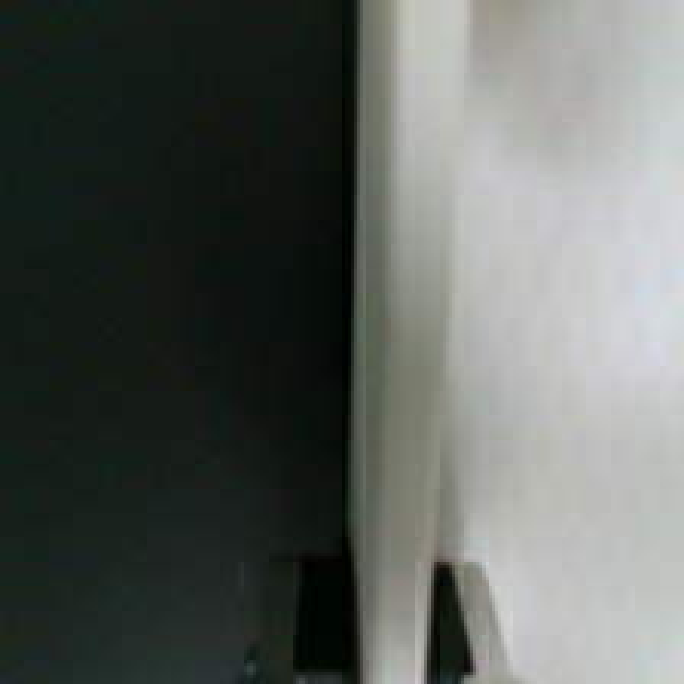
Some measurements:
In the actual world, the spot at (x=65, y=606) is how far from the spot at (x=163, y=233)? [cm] 5.7 centimetres
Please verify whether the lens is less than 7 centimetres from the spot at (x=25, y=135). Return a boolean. false
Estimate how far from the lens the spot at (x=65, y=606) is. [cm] 11.1 centimetres
